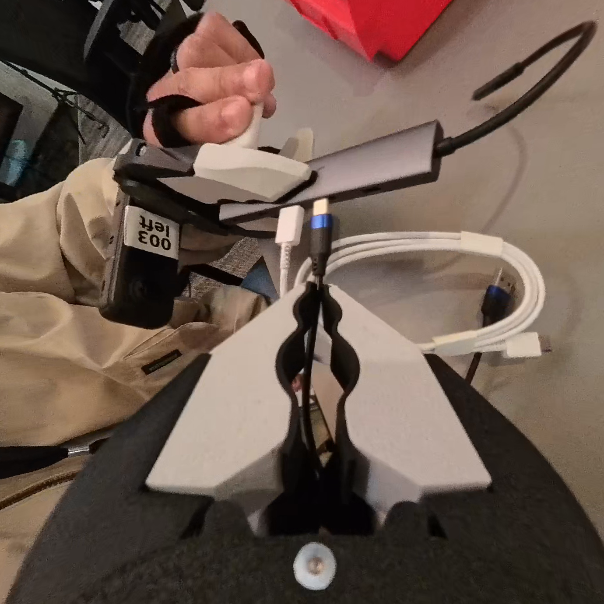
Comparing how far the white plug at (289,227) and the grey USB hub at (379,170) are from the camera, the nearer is the grey USB hub.
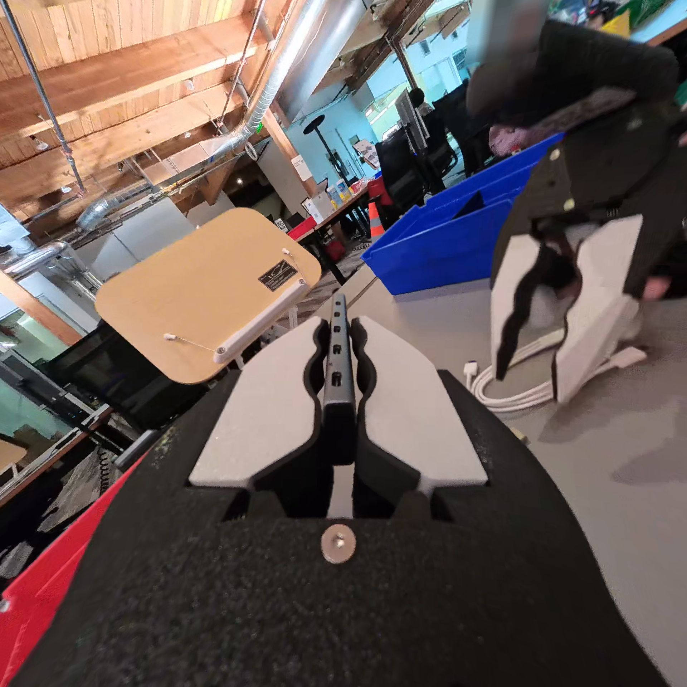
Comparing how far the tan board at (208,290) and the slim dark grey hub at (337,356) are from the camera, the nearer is the slim dark grey hub.
